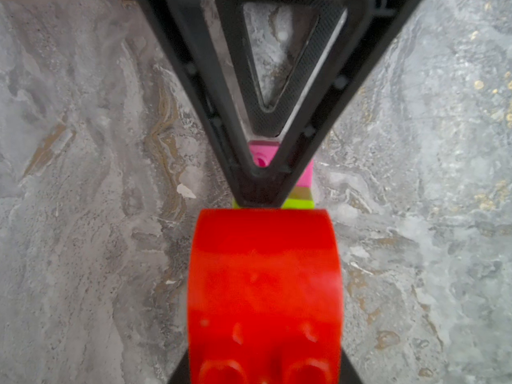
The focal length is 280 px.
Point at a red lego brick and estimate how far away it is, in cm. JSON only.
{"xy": [265, 285], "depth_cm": 6.1}
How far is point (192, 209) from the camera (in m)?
0.175
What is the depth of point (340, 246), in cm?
16.7
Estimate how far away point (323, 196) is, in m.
0.163
